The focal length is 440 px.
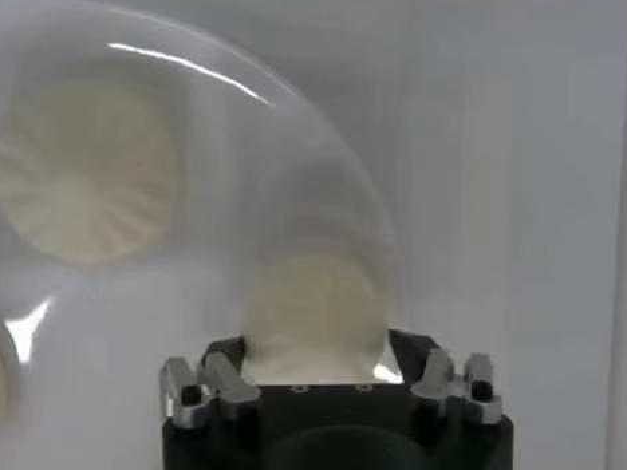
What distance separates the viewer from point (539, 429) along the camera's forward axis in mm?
322

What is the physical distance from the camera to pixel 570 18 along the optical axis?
0.31 meters

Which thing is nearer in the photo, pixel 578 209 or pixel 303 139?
pixel 303 139

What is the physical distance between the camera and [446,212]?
0.928 feet

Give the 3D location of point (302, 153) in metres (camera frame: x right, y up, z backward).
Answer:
(-0.006, 0.043, -0.236)

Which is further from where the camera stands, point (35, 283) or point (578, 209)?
point (578, 209)

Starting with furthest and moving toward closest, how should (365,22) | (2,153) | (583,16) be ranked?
1. (583,16)
2. (365,22)
3. (2,153)

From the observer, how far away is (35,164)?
0.637 feet

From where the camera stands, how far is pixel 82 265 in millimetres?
209

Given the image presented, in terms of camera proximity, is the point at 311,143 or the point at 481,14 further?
the point at 481,14

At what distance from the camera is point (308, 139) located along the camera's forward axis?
23.6 cm

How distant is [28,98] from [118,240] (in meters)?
0.07

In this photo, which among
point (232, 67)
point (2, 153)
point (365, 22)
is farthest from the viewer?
point (365, 22)

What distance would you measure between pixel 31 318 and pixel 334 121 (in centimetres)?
18.6

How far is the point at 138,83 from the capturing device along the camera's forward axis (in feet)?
0.67

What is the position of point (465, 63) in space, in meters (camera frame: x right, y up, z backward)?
(0.096, 0.108, -0.282)

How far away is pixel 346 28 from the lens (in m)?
0.25

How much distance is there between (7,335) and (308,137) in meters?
0.18

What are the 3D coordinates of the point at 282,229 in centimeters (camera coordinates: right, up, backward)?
(-1.7, 0.3, -23.8)

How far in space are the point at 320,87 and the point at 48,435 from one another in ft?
0.75

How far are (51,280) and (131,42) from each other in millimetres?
118

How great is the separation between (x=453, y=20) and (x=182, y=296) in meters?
0.23

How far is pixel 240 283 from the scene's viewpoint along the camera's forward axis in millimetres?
243
